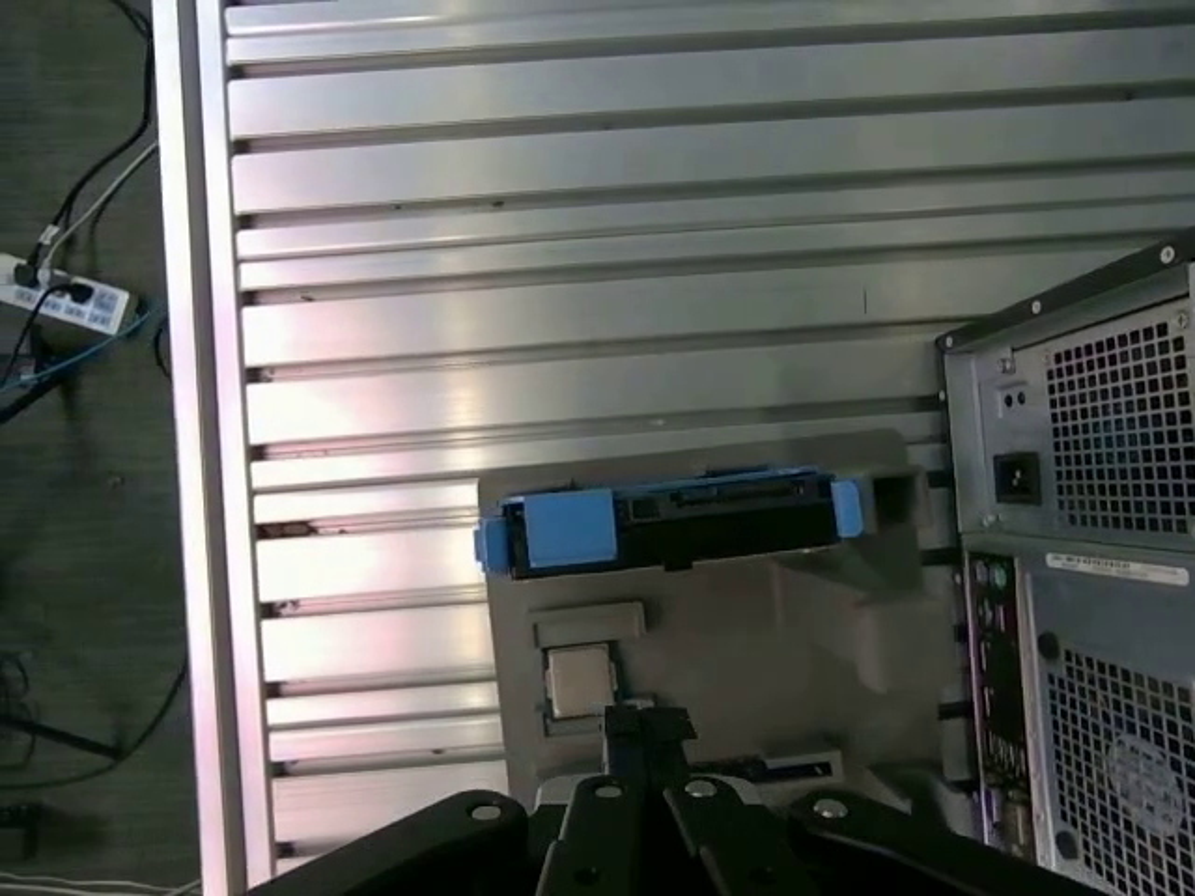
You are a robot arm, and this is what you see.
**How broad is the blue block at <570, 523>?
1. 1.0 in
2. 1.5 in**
1.

